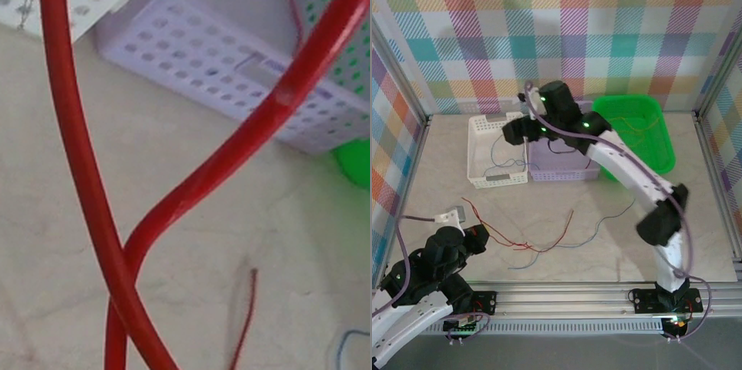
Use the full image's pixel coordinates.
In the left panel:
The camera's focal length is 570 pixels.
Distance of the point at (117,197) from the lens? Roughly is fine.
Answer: 14 in.
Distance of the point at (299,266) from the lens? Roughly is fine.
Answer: 18 in.
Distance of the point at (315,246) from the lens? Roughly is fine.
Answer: 19 in.
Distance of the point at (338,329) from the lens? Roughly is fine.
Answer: 18 in.
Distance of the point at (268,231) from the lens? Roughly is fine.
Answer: 18 in.
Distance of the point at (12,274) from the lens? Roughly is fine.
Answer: 11 in.
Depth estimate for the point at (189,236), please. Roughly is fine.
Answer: 15 in.
